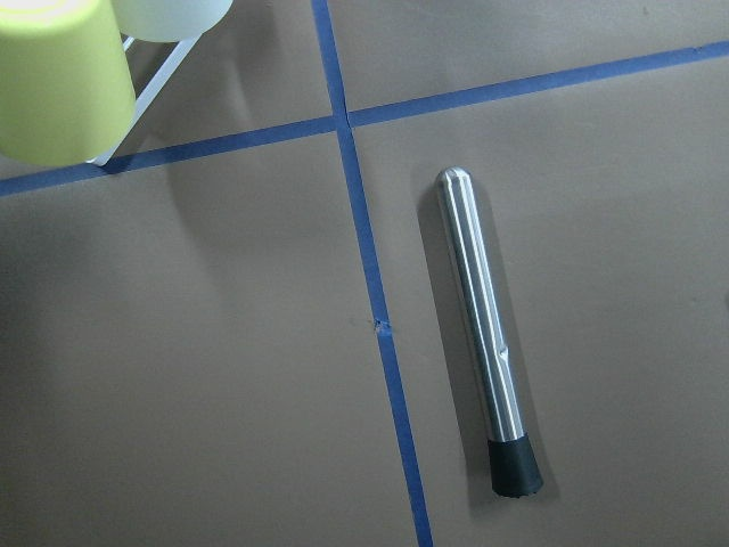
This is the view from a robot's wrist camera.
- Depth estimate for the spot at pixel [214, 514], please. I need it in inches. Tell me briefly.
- The depth of the spot at pixel [214, 514] is 13.6 inches.
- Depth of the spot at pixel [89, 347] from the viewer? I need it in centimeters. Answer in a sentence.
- From where the picture was taken, the spot at pixel [89, 347] is about 33.8 centimeters away.
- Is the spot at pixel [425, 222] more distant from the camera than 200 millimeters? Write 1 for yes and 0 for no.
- 1
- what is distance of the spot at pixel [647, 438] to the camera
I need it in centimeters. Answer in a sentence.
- The spot at pixel [647, 438] appears at a camera distance of 35.3 centimeters.
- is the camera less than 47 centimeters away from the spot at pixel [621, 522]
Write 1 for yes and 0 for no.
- 1
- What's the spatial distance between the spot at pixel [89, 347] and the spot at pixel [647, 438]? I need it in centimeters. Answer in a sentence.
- Taking depth into account, the spot at pixel [89, 347] and the spot at pixel [647, 438] are 37.0 centimeters apart.
